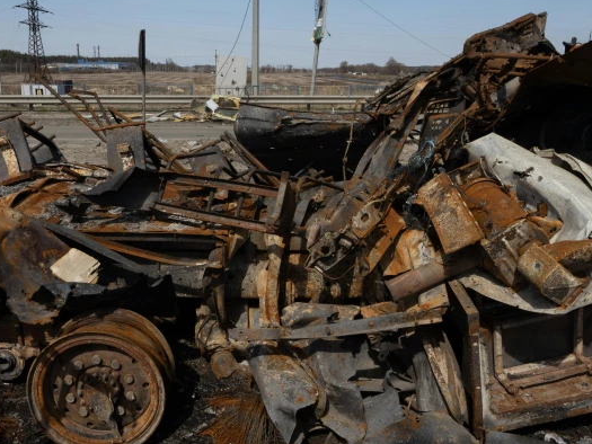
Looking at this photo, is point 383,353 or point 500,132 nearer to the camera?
point 383,353

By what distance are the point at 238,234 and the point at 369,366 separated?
1216 millimetres

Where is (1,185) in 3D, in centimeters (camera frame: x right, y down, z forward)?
(-256, -32, 469)

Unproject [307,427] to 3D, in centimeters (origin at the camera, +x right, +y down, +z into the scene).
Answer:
(7, 126, 338)

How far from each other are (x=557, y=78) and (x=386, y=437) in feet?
9.20

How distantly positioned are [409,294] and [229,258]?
46.5 inches

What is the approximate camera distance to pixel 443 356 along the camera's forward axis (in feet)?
11.0

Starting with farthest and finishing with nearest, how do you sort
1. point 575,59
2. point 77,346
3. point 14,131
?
point 14,131, point 575,59, point 77,346

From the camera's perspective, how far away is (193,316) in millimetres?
4517

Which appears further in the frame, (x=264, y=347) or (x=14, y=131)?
(x=14, y=131)

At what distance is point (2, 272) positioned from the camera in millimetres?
3350

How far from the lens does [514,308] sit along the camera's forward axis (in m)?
3.59

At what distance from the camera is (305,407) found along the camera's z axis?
10.8 feet

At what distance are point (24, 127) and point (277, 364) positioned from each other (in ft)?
10.8

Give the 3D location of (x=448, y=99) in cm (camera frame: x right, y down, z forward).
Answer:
(121, -97, 449)

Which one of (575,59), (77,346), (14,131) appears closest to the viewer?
(77,346)

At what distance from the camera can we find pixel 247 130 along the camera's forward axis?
5.70 m

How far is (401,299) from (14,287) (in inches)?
94.7

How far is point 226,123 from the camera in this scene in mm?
15829

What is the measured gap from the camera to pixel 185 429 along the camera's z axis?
137 inches

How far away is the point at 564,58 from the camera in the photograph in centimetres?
374

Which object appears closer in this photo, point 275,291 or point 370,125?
point 275,291

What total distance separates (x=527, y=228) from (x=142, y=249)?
96.7 inches
